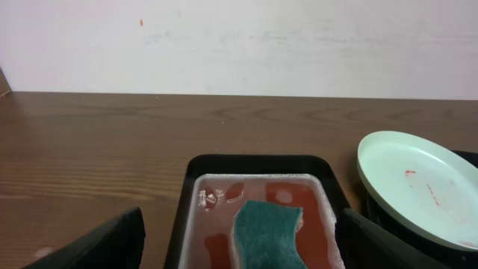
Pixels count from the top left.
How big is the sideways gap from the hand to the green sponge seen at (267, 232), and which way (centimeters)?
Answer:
right 3cm
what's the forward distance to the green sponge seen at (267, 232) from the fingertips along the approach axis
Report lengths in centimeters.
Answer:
approximately 10cm
